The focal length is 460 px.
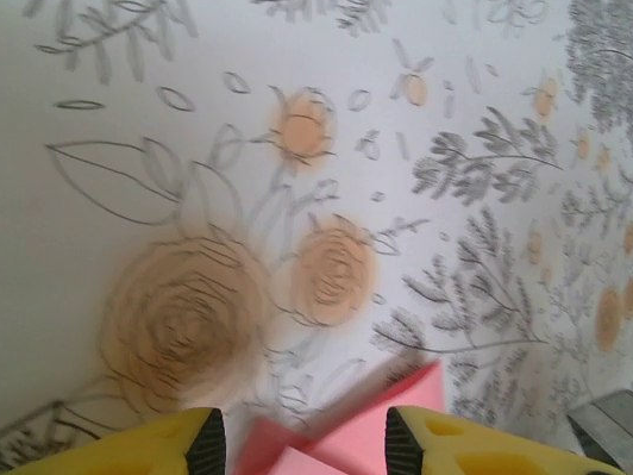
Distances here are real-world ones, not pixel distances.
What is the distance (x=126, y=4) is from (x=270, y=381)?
8.7 centimetres

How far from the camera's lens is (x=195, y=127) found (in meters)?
0.098

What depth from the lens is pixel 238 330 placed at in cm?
10.6

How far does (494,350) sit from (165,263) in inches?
5.60

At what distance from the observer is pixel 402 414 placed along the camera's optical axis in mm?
83

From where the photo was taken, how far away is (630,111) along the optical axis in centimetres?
28.1

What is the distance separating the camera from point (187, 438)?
0.074 m

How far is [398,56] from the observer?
0.141m

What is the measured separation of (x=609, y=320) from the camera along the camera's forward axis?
0.893 feet

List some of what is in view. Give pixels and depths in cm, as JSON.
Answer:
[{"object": "paper plane", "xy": [370, 452], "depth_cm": 13.2}]

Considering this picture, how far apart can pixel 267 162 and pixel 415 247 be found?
2.43 inches

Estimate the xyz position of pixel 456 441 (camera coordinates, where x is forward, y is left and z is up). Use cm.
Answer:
(7.3, -2.2, -3.2)

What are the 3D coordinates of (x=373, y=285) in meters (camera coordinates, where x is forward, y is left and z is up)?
(0.136, -0.016, -0.014)

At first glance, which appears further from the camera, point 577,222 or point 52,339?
point 577,222

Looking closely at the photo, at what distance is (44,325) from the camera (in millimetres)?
80

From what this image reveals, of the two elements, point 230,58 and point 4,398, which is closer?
point 4,398

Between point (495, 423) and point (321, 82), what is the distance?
0.497 feet

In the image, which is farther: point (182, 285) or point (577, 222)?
point (577, 222)
